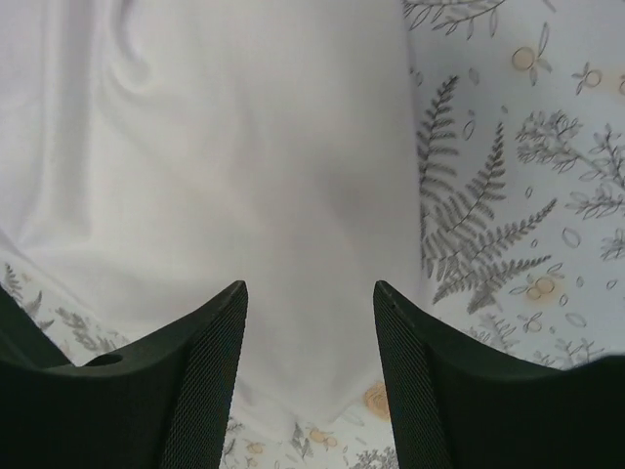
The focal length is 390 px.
Does the ray from the fingers go within 2 inches of the white cloth at column 196, row 146? Answer: no
Along the approach axis, how far is the white cloth at column 196, row 146 ahead of the jaws? Answer: ~3.8 inches
